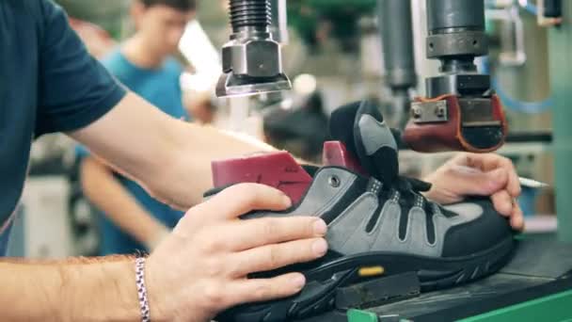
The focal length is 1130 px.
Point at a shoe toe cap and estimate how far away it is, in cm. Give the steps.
Position in the image: (477, 233)
Edge pixels: (442, 252), (505, 217)
Size in pixels = √((505 - 442)² + (252 - 217)²) = 72 px
Actual size ≈ 8.0 cm
Distance from the camera = focal length × actual size / size in pixels = 1130 × 8.0 / 72 = 125.6 cm
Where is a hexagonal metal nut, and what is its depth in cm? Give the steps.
Position in the image: (252, 57)
Edge pixels: (222, 56), (280, 59)
Size in pixels = √((280 - 222)² + (59 - 56)²) = 58 px
Actual size ≈ 5.7 cm
Distance from the camera = focal length × actual size / size in pixels = 1130 × 5.7 / 58 = 111.1 cm
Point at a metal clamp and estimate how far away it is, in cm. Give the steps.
Position in the image: (429, 112)
Edge pixels: (411, 112), (446, 111)
Size in pixels = √((446 - 411)² + (112 - 111)²) = 35 px
Actual size ≈ 3.8 cm
Distance from the camera = focal length × actual size / size in pixels = 1130 × 3.8 / 35 = 122.7 cm
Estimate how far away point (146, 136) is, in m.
1.542
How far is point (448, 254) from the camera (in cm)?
121.6
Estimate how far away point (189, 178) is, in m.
1.547
